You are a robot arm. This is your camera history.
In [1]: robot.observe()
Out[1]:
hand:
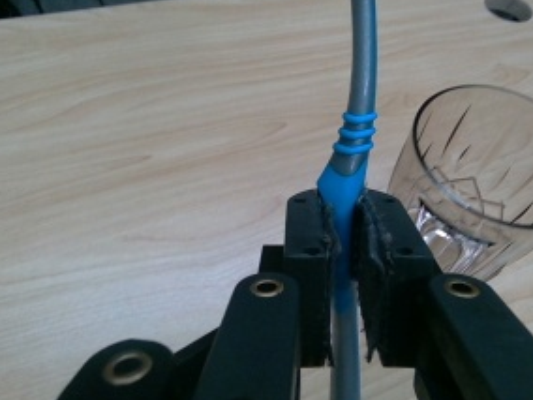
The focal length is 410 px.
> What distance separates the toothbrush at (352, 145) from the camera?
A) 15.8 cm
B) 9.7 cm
B
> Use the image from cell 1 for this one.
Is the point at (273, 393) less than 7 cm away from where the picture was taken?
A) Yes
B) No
A
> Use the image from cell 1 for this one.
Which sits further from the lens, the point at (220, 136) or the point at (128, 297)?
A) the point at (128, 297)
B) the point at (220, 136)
B
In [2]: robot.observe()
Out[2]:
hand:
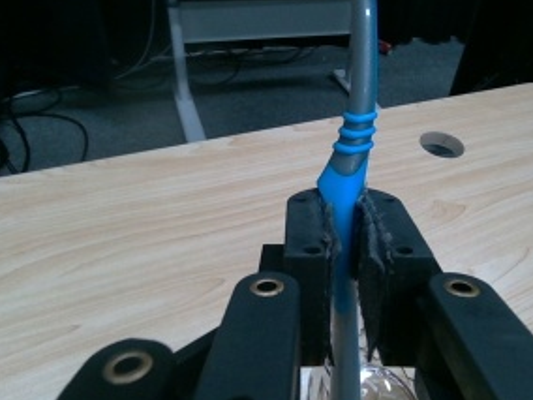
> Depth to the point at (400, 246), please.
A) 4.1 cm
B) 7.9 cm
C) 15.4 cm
B
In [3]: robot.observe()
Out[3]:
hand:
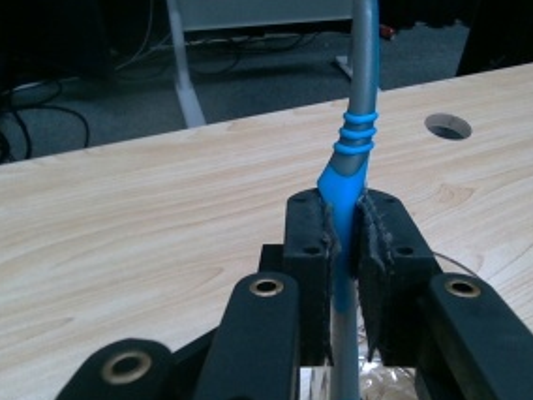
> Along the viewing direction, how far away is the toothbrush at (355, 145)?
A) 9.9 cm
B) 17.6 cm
A
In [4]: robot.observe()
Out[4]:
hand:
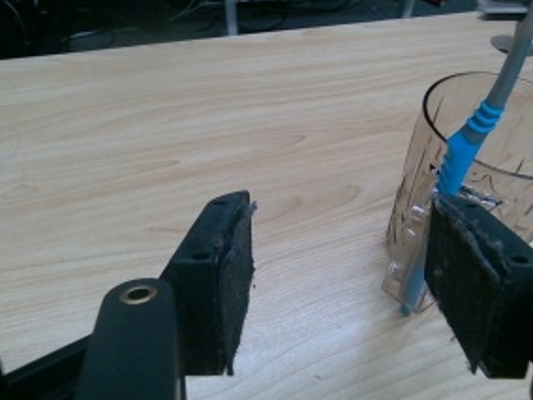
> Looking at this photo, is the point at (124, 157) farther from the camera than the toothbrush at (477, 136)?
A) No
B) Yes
B
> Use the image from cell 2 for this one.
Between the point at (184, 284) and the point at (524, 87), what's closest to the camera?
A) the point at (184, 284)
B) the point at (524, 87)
A
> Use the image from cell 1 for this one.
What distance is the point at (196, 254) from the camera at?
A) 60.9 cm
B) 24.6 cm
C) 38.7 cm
B
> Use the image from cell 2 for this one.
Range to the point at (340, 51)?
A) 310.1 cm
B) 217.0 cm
B
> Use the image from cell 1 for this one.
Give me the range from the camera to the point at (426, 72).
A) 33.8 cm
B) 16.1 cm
A
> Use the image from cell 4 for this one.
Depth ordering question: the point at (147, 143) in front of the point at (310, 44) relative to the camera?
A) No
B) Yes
B
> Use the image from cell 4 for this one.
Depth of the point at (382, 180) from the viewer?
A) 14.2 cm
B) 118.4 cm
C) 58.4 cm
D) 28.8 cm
D
